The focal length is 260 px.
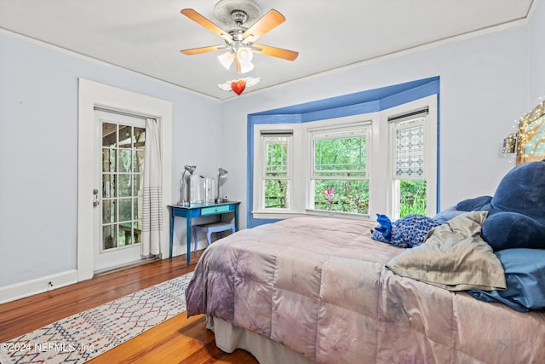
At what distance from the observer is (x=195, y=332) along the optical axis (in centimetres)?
203

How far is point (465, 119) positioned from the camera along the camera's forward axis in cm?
247

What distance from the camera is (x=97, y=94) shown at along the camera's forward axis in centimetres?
307

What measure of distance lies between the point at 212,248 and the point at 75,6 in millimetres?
2222

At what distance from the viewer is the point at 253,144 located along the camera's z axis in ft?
14.2

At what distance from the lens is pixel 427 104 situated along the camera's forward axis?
9.14 ft

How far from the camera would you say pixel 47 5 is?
2.10 meters

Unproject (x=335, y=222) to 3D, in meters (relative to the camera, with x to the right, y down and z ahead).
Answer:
(0.61, 0.40, 2.55)

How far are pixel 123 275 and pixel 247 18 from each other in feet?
10.2

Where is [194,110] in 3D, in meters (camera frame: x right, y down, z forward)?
(-1.25, -1.15, 4.19)

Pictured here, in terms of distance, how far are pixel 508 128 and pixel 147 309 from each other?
11.7 ft

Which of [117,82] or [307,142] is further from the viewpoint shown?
[307,142]

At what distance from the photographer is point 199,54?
292cm

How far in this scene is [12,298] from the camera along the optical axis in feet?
8.23

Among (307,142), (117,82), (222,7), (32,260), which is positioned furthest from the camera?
(307,142)

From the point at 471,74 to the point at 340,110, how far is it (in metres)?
1.60

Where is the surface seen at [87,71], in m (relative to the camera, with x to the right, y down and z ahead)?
(-2.12, -1.27, 3.00)

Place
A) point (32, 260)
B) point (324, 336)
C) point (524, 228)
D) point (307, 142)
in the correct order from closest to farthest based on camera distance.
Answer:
1. point (524, 228)
2. point (324, 336)
3. point (32, 260)
4. point (307, 142)

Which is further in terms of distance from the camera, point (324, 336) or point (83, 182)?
point (83, 182)

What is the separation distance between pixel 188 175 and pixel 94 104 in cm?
149

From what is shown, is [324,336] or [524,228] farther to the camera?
[324,336]

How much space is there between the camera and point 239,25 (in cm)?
222

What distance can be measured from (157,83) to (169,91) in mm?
184
